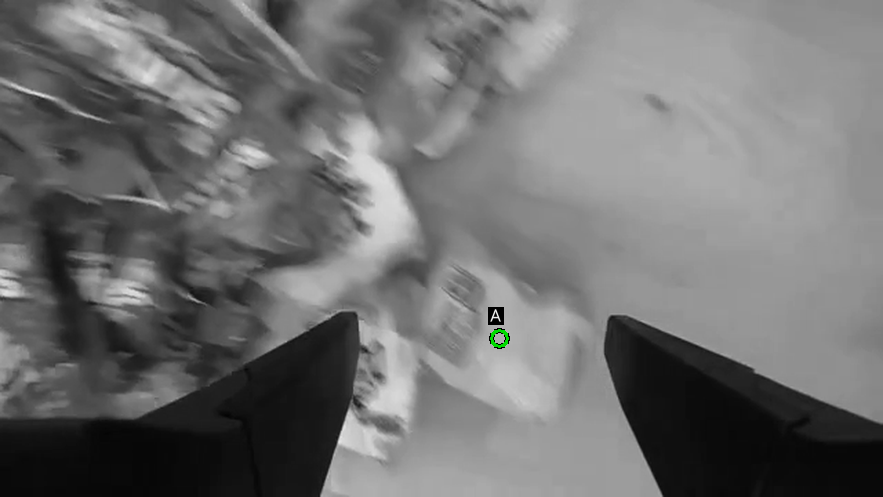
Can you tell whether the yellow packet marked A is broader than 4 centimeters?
yes
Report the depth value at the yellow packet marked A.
The camera is 15.5 centimeters from the yellow packet marked A.
